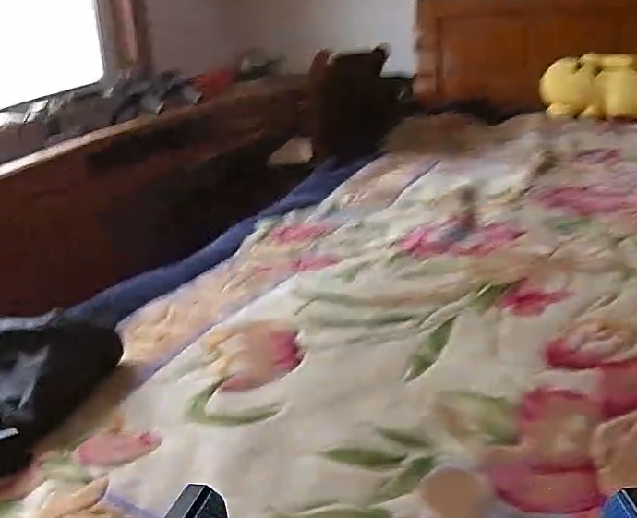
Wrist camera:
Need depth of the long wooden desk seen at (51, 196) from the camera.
Depth: 51.3 in.
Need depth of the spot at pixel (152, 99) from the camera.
Depth: 70.0 in.
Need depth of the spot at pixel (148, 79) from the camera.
Depth: 72.7 in.
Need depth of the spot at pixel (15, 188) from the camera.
Depth: 47.7 in.
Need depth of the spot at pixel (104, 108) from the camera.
Depth: 69.7 in.
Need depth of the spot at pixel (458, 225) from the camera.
Depth: 37.6 in.
